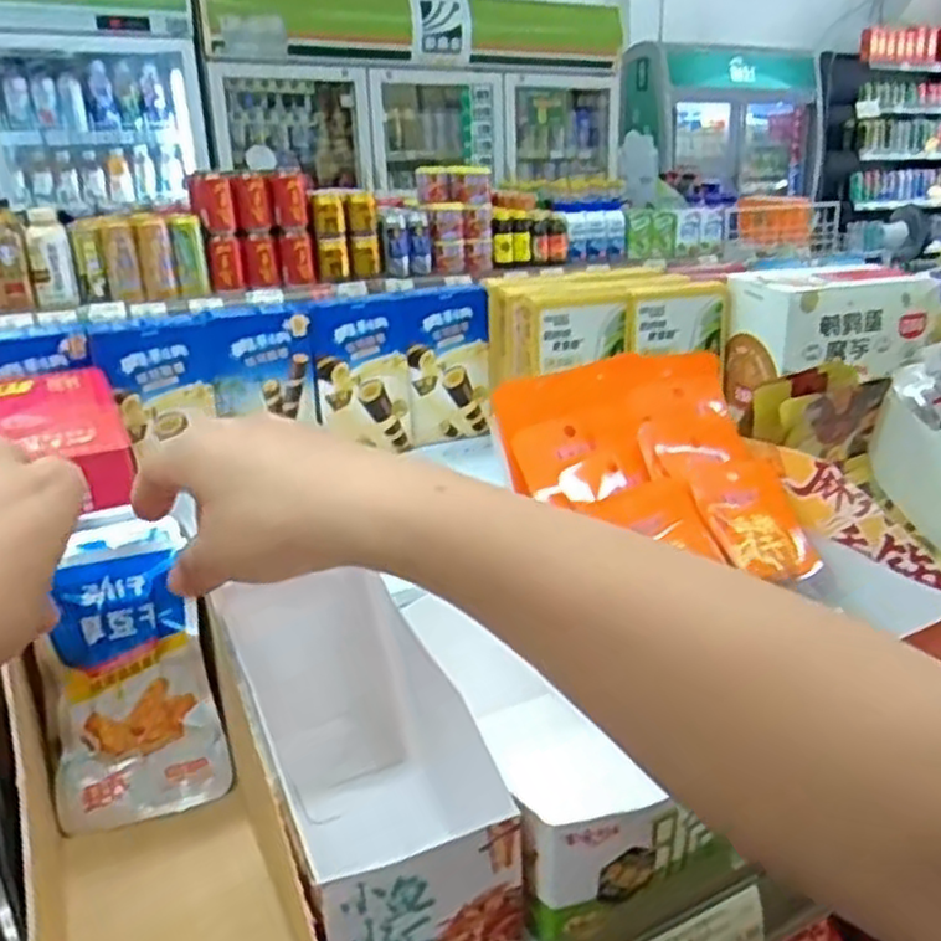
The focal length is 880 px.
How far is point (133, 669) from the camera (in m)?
0.40
